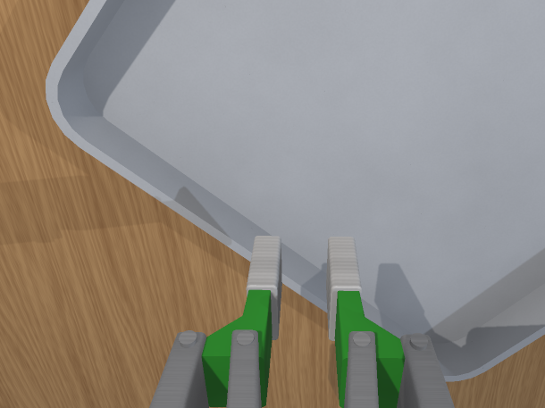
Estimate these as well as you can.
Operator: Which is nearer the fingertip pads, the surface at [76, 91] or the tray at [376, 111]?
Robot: The tray
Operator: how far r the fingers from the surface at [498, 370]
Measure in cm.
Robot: Approx. 18.0 cm
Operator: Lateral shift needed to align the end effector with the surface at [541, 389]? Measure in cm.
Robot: Right: 14.5 cm
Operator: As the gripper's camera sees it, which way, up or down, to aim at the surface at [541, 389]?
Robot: Down
